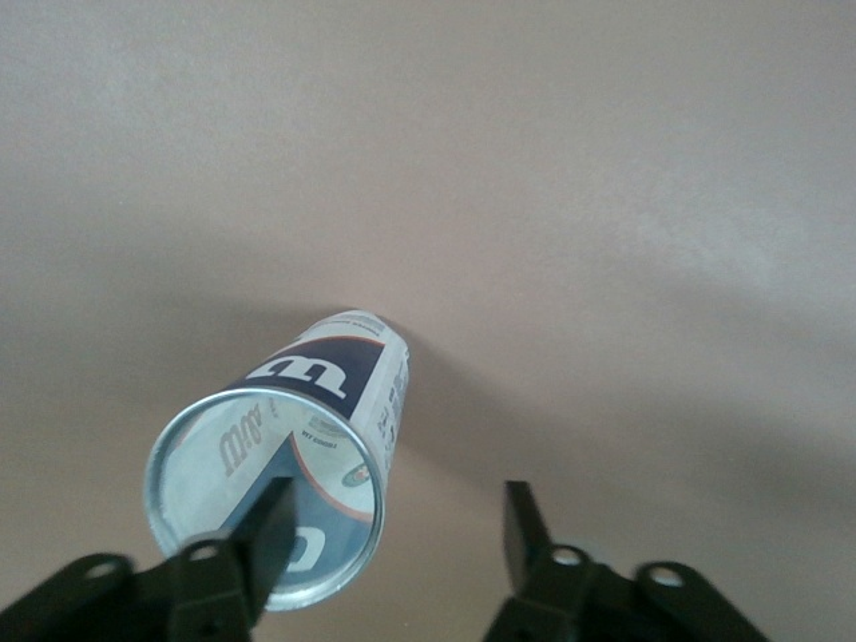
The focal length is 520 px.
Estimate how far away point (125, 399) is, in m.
0.37
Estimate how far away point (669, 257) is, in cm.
35.0
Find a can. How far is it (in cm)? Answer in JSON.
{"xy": [236, 431], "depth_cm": 22.6}
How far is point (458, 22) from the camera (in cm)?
32.9
